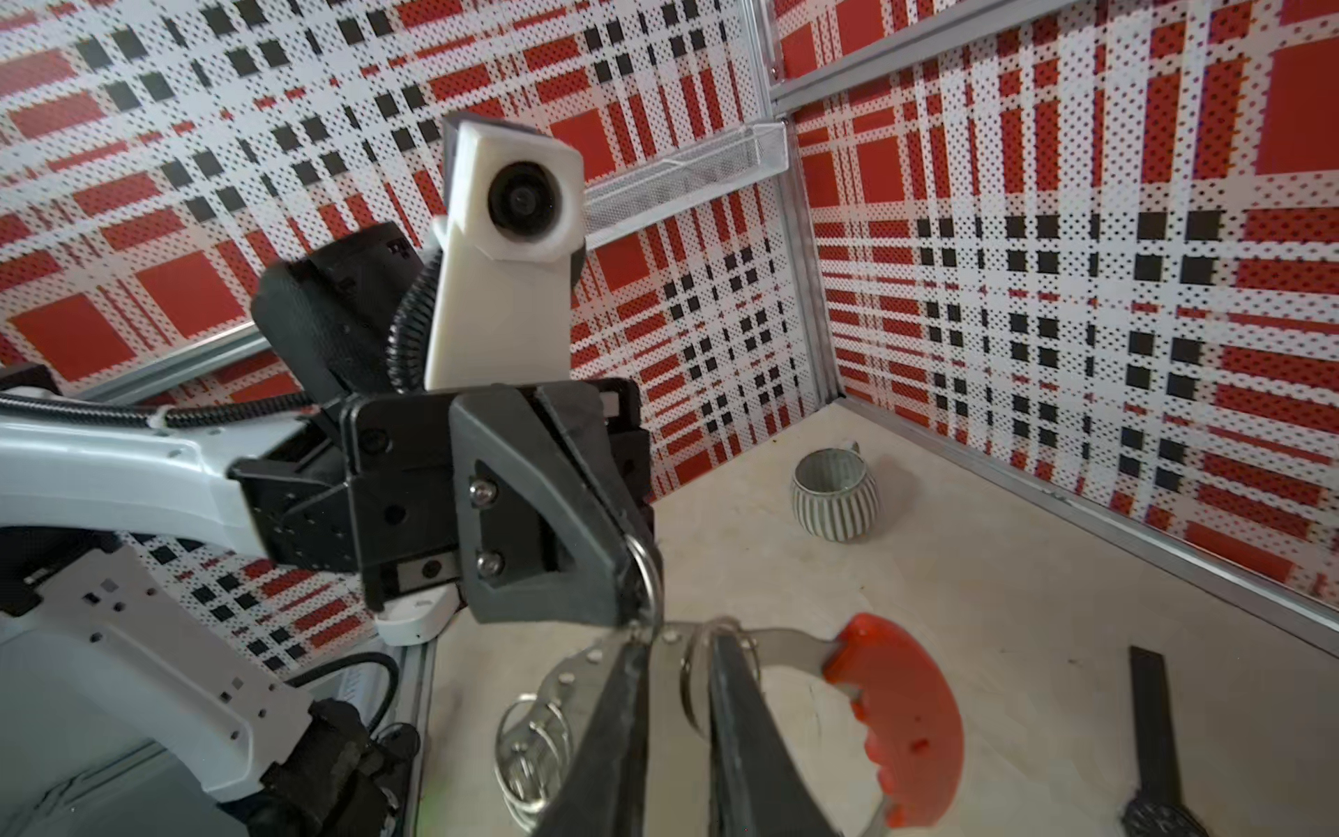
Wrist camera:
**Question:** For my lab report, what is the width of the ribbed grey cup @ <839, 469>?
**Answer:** Roughly 9.5 cm.

